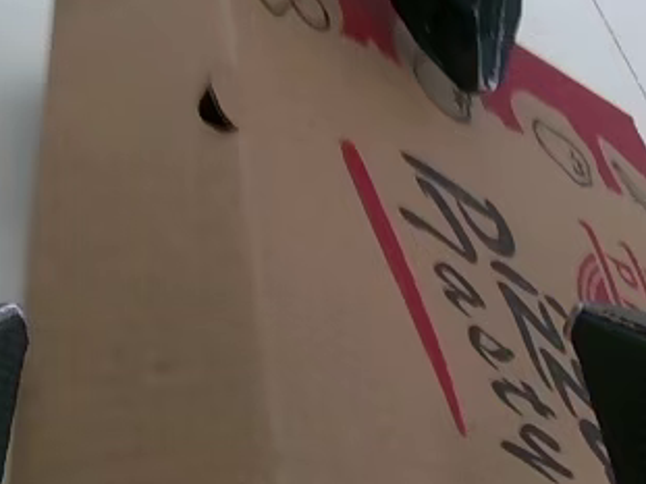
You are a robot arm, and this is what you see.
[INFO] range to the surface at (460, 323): 15.1 cm
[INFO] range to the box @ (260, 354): 11.0 cm
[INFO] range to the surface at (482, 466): 13.1 cm
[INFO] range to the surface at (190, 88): 13.0 cm
